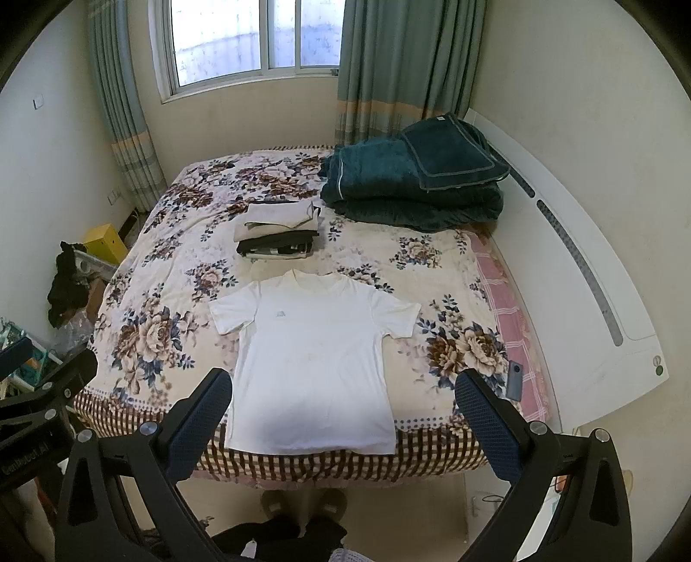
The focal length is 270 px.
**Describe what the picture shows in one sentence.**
A bedroom is seen from above, with a white short-sleeved shirt laid flat on a flower-patterned bed, folded clothes and dark green bedding behind it, and a curtained window at the back.

**The spot at x=515, y=380 and the surface at x=174, y=219: distance?**
159.1 cm.

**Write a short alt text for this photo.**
A white T-shirt lies spread out on a floral bed cover, with black gripper arms in the foreground.

**Checking: how far is the spot at x=515, y=380 from my camera right now?**
72.0 cm.

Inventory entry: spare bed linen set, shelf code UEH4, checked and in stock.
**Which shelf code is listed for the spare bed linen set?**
Shelf code UEH4

**whats closer to the camera the surface at x=406, y=377 or the surface at x=183, y=177**
The surface at x=406, y=377.

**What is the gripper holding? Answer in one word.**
Nothing

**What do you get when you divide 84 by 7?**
Dividing 84 by 7 gives 12.

